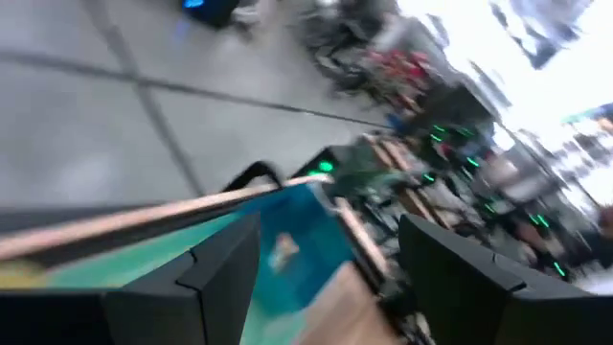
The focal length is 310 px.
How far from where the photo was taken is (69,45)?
64.72 inches

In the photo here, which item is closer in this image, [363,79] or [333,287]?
[333,287]

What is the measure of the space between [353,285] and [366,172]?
264 millimetres

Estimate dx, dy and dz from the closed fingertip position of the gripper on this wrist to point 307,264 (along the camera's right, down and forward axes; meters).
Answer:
(-0.013, 0.163, 0.521)

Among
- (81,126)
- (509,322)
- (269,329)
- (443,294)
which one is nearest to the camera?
(509,322)

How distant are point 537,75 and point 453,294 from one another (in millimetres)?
4622

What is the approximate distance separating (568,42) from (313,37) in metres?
3.064

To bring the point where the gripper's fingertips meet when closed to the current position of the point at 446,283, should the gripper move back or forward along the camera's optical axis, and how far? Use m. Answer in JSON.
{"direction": "back", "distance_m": 0.032}

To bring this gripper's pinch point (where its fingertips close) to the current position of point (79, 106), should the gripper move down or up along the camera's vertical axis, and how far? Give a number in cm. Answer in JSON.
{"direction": "up", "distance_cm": 34.4}

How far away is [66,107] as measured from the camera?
140.2cm

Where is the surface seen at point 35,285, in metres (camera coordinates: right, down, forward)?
(-0.226, 0.091, 0.254)

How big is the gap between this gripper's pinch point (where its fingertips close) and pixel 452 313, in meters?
0.045

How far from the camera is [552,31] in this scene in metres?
3.537

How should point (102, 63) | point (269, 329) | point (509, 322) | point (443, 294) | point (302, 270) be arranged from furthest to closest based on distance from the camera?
point (102, 63)
point (302, 270)
point (269, 329)
point (443, 294)
point (509, 322)

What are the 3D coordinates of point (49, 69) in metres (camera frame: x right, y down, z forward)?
(-1.241, -0.505, 1.465)

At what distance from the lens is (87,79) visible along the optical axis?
159.8cm

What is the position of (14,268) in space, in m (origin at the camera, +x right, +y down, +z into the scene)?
(-0.237, 0.075, 0.248)

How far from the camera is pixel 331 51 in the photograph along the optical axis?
4441mm

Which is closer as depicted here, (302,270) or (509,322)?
(509,322)

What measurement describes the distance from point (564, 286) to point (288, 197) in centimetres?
67.1

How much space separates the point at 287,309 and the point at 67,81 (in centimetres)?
168.1

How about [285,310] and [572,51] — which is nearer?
[285,310]

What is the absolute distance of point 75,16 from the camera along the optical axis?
1.814 meters

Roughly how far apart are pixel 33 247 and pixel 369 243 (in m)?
0.696

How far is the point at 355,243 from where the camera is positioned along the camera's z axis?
817mm

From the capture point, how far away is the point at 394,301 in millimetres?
744

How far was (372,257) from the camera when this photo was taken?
79.7cm
